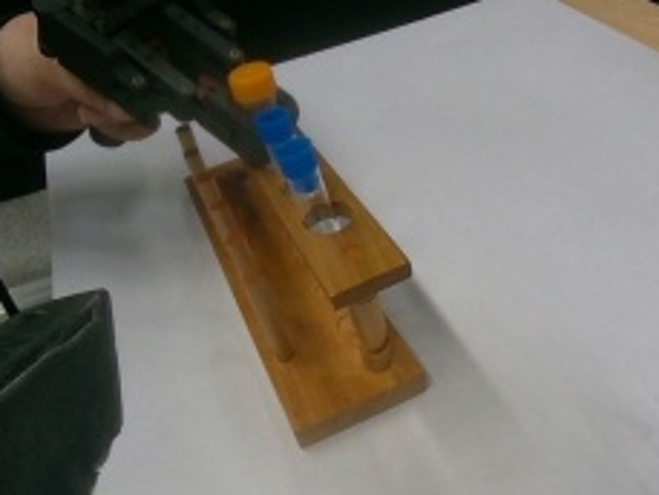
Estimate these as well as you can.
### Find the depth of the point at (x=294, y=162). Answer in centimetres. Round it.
26cm.

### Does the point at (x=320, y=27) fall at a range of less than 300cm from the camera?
Yep.

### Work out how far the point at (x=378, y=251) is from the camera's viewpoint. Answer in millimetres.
I'd estimate 255mm.

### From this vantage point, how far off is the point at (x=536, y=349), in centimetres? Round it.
Close to 31cm.

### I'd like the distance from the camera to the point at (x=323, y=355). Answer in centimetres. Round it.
I'd estimate 31cm.

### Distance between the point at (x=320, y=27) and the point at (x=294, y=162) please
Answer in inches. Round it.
Just about 39in.

